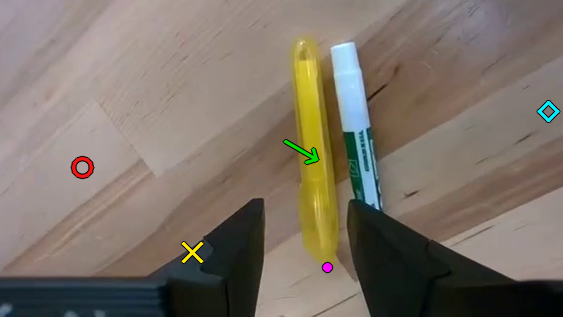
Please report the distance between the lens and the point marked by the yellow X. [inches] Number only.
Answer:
2.6
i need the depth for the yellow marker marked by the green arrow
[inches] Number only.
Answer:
4.6
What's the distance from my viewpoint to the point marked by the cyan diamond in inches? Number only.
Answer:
4.3
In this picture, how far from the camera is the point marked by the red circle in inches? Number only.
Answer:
5.7
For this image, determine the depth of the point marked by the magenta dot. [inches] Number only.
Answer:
5.5
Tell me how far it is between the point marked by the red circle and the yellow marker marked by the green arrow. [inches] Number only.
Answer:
4.3
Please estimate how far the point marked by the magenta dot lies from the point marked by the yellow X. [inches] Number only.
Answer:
3.5
